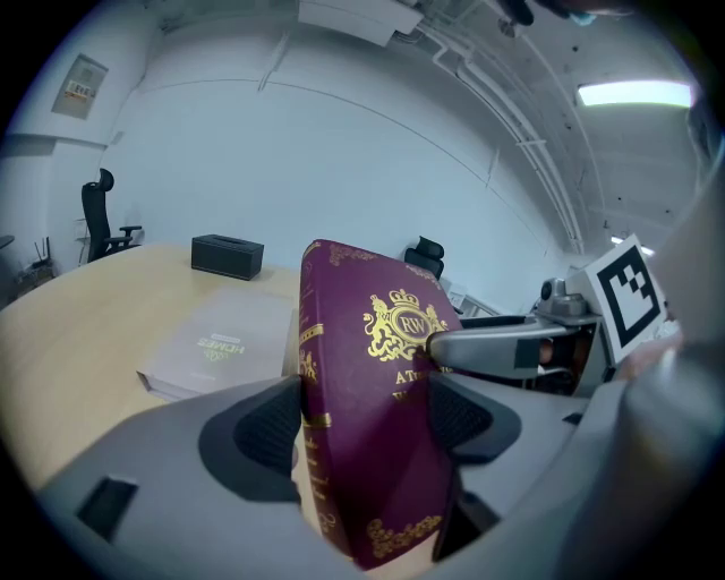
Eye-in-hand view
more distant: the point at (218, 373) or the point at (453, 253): the point at (453, 253)
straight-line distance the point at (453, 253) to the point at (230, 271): 2.07 m
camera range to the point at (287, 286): 0.53 m
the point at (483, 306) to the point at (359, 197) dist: 1.76 m
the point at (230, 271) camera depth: 0.43 m
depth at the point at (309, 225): 1.37 m
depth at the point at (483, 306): 1.72 m
